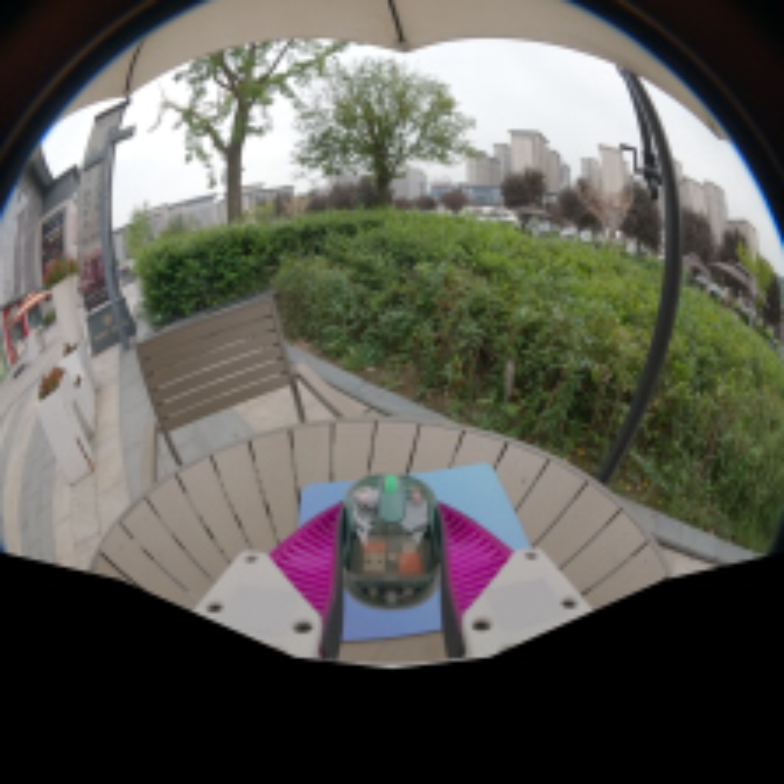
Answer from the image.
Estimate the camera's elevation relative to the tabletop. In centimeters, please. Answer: The camera is at 31.4 centimetres.
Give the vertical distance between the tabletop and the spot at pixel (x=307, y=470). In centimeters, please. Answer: It's 0.0 centimetres up.
